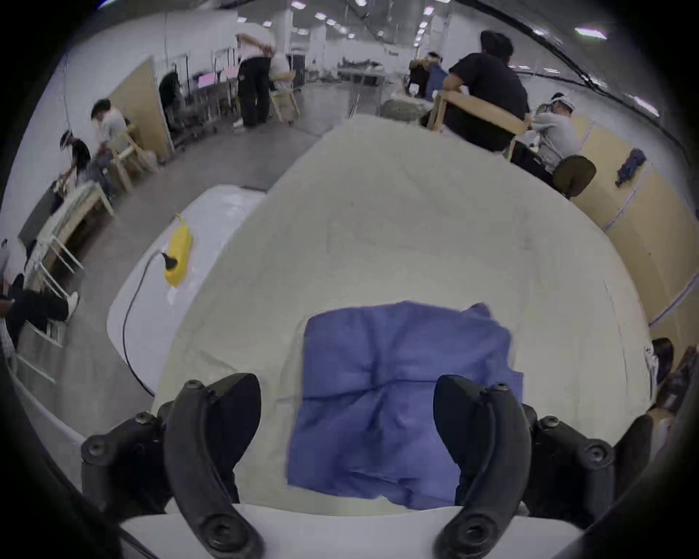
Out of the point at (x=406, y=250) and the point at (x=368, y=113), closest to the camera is the point at (x=406, y=250).
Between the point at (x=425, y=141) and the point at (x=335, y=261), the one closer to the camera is the point at (x=335, y=261).
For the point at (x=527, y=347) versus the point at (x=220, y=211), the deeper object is the point at (x=220, y=211).
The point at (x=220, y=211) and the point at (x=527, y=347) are 78.5 cm apart.
